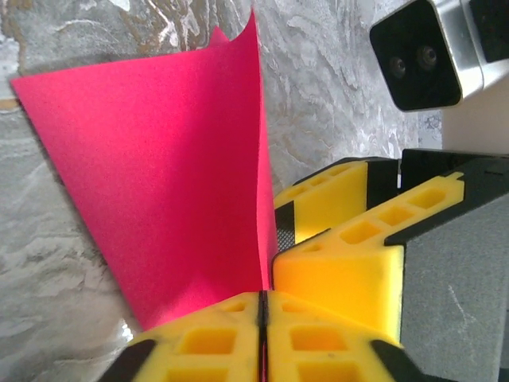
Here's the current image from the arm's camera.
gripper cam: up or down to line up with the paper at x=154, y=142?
up
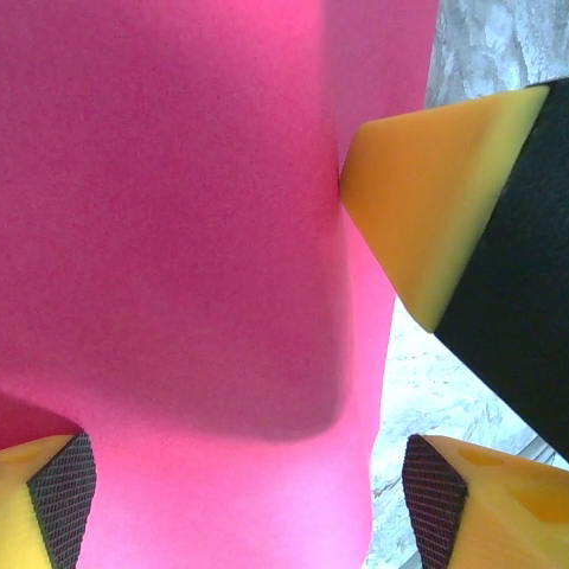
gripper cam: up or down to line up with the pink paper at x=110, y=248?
up
